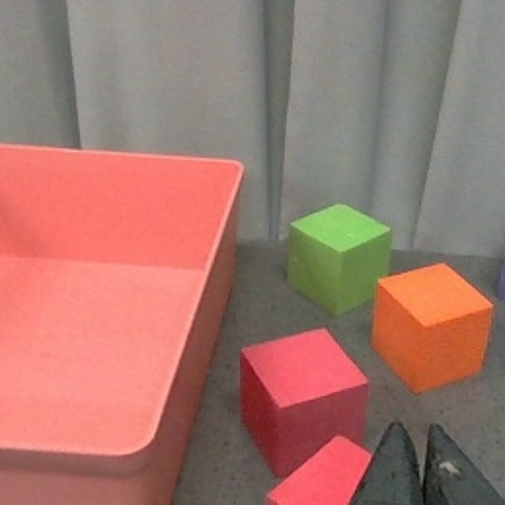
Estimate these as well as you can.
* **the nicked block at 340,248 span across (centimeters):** 8
